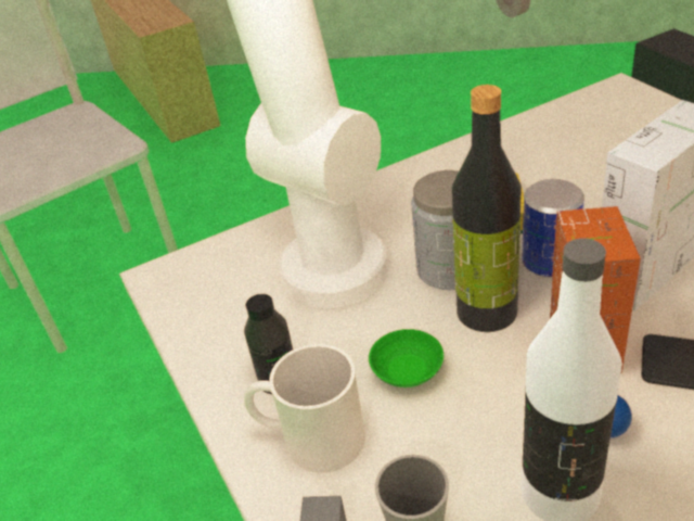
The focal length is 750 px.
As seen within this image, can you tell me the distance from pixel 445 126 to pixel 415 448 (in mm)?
2130

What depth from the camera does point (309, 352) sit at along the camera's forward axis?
0.79m

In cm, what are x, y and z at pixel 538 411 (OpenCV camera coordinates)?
(16.0, 12.7, 62.4)

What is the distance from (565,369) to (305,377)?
0.31 metres

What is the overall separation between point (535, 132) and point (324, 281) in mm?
511

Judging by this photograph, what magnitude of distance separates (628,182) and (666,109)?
21.10 inches

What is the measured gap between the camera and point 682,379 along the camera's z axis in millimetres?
806

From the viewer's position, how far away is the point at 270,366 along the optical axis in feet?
2.77

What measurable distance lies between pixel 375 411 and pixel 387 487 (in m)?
0.15

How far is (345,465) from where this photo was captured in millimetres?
783

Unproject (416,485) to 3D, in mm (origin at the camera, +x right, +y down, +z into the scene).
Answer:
(65, 210, 701)

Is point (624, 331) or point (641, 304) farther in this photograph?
point (641, 304)

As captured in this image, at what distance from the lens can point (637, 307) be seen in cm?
90.5

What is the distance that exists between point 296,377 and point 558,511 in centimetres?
29.4

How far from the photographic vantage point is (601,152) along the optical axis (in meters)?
1.19

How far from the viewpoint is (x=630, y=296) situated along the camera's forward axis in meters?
0.76

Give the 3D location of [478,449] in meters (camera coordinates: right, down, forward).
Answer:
(0.137, 0.197, 0.779)

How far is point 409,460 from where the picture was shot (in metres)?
0.68

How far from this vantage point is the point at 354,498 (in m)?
0.75
